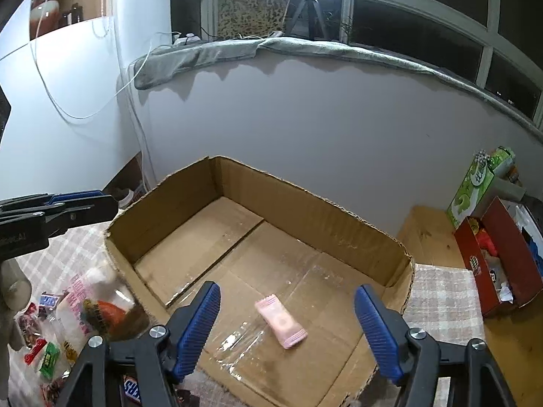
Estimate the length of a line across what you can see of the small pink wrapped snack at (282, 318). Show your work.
Physical span ≈ 2.1 cm
Edges: (270, 327), (290, 313)
Span in the image = √((290 - 270)² + (327 - 313)²) = 24 px
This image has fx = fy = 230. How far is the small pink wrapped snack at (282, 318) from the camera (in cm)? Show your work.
Depth = focal length × physical span / span in the image = 230 × 2.1 / 24 = 20.1 cm
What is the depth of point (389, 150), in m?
0.566
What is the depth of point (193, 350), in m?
0.075
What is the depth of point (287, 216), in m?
0.251
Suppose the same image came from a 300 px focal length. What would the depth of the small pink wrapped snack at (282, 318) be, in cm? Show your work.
Depth = focal length × physical span / span in the image = 300 × 2.1 / 24 = 26.2 cm
